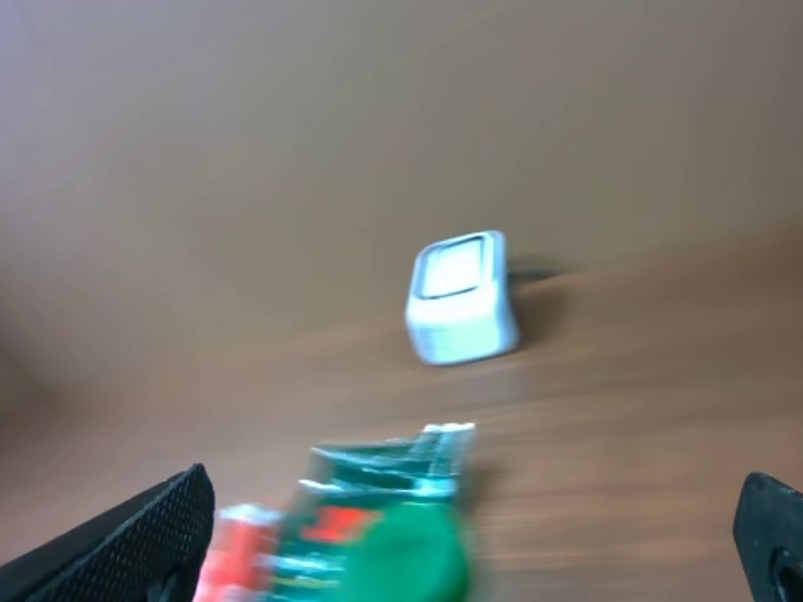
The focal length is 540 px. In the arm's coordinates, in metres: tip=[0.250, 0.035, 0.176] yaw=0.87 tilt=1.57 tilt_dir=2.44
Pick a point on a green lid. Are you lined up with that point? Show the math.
Green lid: at (407, 566)
Spot straight below the gripper: below the image
Offset right in the image ≈ -0.076 m
Offset up in the image ≈ 0.092 m
Image right, in the arm's axes = (cos(yaw), sin(yaw)) = (cos(0.87), sin(0.87)) = (0.645, 0.764)
Image up, in the arm's axes = (-sin(yaw), cos(yaw)) = (-0.764, 0.645)
Move = offset right × image right + offset up × image up = -0.076 × (0.645, 0.764) + 0.092 × (-0.764, 0.645) = (-0.119, 0.001) m
New position = tip + move = (0.250, 0.035) + (-0.119, 0.001) = (0.131, 0.036) m
Length of the move = √((-0.119)² + 0.001²) = 0.119 m
Lined up (within 0.02 m)? 0.119 ≥ 0.02, so no
